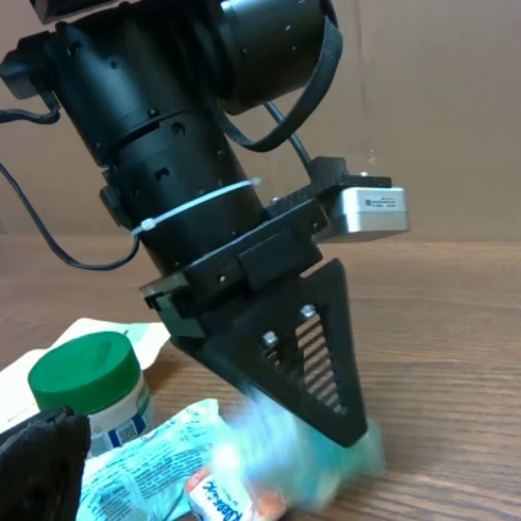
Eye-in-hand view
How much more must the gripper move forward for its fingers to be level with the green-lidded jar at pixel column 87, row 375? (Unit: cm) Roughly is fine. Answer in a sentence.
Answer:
The approach-axis offset between the TCP and the green-lidded jar at pixel column 87, row 375 is 17cm.
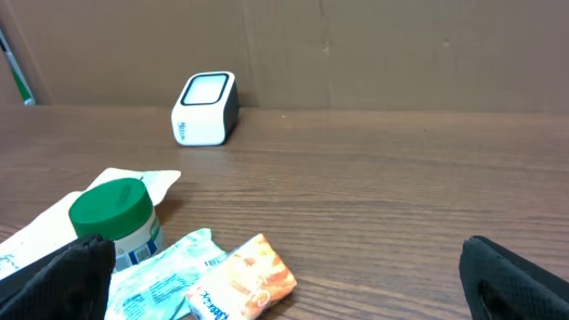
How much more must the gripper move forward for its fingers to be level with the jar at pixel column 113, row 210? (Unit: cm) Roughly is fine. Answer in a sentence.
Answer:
The approach-axis offset between the TCP and the jar at pixel column 113, row 210 is 17cm.
